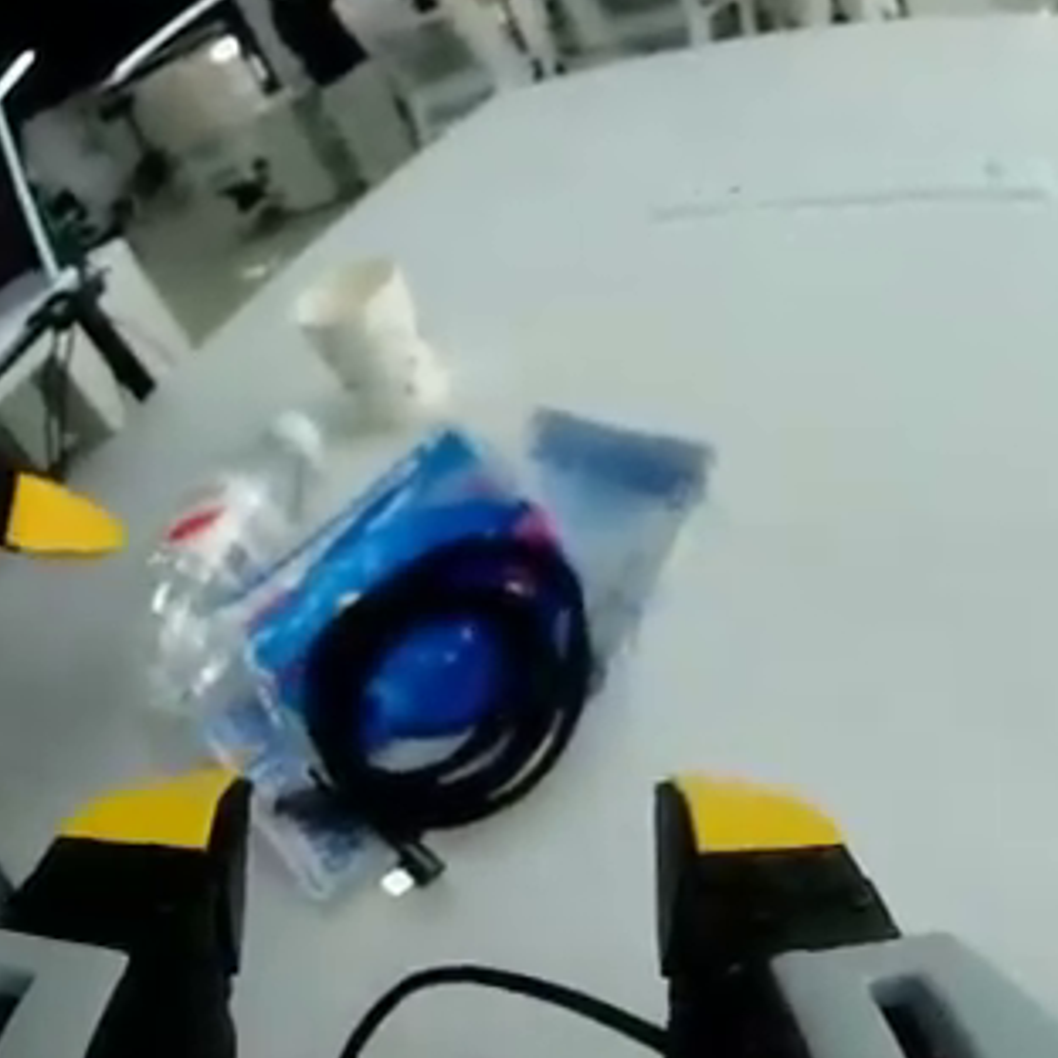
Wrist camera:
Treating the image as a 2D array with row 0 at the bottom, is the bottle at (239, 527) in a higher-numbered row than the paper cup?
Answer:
no
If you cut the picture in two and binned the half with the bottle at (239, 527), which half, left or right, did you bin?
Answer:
left
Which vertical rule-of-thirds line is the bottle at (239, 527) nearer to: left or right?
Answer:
left
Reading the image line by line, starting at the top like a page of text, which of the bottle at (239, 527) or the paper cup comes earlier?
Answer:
the paper cup
